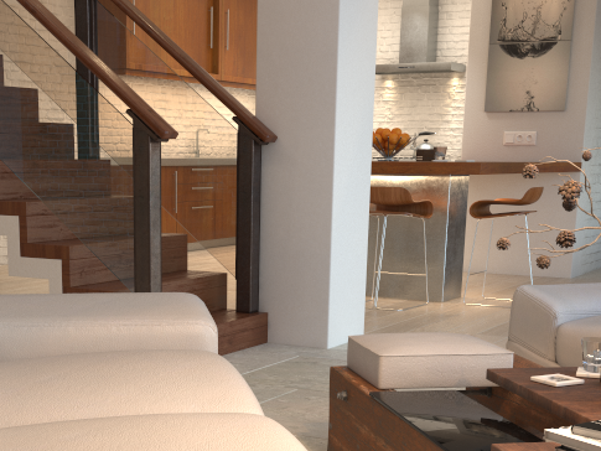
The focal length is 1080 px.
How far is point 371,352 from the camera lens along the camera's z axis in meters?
3.16

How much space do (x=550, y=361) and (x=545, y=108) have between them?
5781 millimetres

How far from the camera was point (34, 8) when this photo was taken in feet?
16.4

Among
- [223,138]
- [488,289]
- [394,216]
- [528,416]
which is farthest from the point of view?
[488,289]

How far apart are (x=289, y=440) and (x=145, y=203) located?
2934 mm

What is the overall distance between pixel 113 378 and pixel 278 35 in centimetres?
332

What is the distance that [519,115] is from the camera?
9320 mm

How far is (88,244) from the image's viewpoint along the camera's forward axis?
4988 millimetres

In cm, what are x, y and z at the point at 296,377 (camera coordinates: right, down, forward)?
(-1, 66, 477)

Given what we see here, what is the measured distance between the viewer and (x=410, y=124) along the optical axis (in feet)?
41.6

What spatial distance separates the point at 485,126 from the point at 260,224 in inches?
167

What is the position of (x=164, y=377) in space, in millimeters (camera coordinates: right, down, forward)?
(-321, 353, 2532)

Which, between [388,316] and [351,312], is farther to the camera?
[388,316]

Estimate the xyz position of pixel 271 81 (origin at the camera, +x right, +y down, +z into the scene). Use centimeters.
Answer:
(-15, -69, 560)

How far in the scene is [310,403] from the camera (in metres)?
4.24

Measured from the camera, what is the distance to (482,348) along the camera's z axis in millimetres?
3173

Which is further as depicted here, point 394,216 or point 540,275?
point 540,275

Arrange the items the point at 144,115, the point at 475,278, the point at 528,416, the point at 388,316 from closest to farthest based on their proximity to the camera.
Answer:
1. the point at 528,416
2. the point at 144,115
3. the point at 388,316
4. the point at 475,278

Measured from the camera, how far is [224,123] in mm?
5668

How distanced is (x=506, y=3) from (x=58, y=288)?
5.48 metres

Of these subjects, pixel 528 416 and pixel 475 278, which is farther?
pixel 475 278

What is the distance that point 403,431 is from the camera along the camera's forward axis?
8.90ft

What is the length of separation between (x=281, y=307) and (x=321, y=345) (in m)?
0.29
